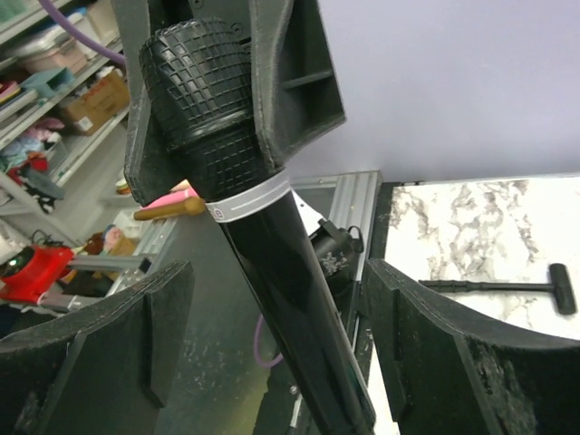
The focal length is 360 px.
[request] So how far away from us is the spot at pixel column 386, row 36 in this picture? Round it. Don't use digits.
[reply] twenty-two inches
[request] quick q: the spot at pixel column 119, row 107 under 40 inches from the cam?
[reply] no
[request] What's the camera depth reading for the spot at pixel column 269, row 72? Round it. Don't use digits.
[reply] five inches
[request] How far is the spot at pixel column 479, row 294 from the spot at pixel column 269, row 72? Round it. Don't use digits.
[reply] twenty-one inches
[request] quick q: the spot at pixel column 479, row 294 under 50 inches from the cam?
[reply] yes
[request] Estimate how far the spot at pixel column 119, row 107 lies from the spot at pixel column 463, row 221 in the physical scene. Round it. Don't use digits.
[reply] eighty-eight inches
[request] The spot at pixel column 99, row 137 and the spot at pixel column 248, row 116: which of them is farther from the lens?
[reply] the spot at pixel column 99, row 137
